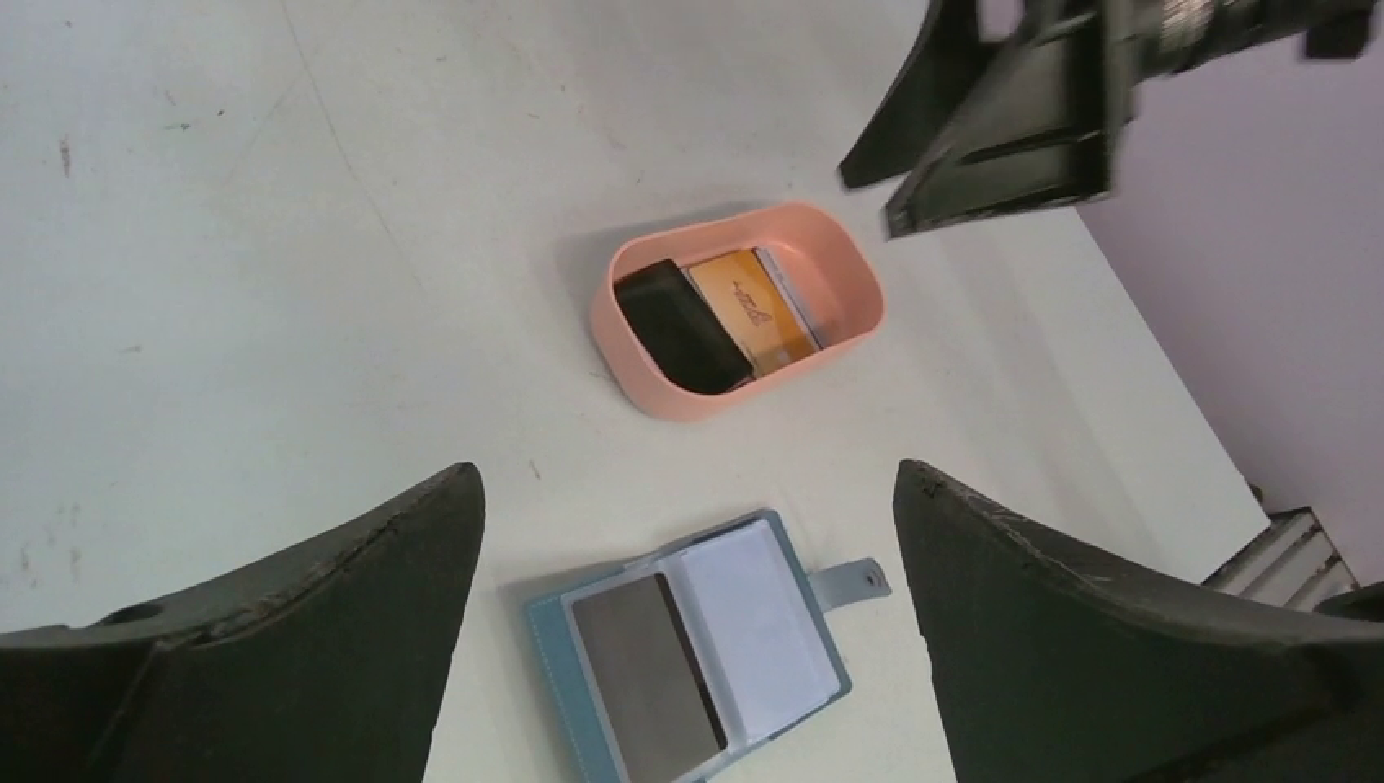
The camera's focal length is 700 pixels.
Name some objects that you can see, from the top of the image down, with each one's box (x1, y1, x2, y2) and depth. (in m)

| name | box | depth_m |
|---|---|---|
| pink oval container | [591, 202, 885, 421] | 0.476 |
| orange box | [684, 248, 819, 377] | 0.442 |

